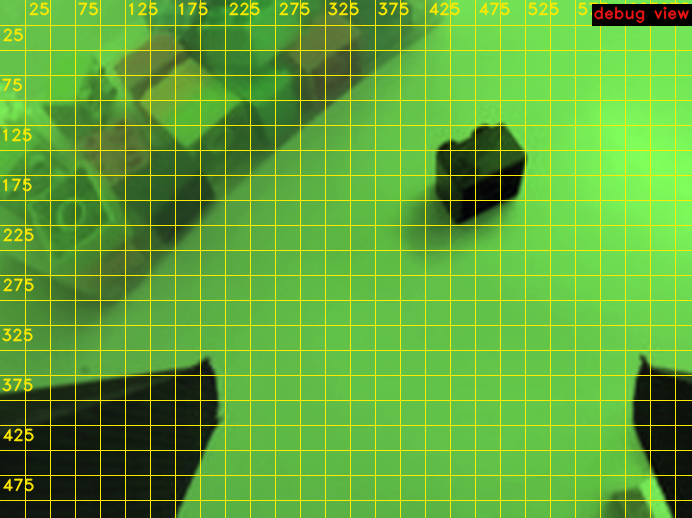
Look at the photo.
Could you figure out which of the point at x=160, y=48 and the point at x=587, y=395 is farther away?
point at x=587, y=395
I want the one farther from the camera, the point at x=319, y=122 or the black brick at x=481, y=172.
point at x=319, y=122
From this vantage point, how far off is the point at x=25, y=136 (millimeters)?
176
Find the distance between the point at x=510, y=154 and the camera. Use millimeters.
253
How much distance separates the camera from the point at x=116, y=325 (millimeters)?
279
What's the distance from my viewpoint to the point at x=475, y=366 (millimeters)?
255
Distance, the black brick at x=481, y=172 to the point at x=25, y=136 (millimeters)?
164
